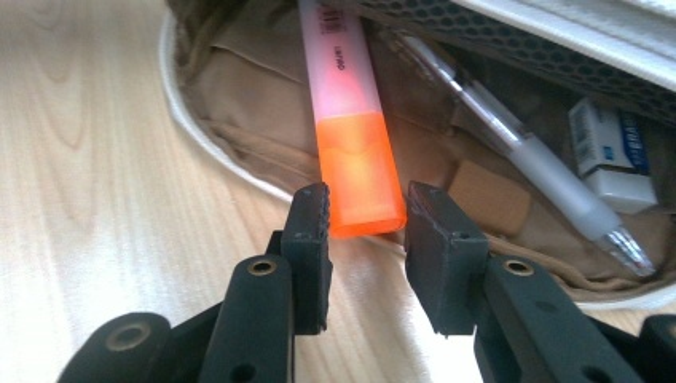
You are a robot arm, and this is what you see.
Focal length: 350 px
Q1. how far is pixel [582, 281] from the white eraser at [614, 152] in real life
[m]
A1. 0.046 m

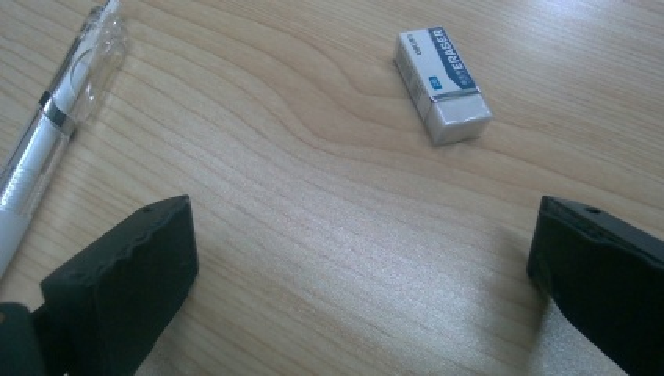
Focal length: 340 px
Q2. how far is pixel [406, 193] from the pen at [55, 126] in real life
[m]
A2. 0.115 m

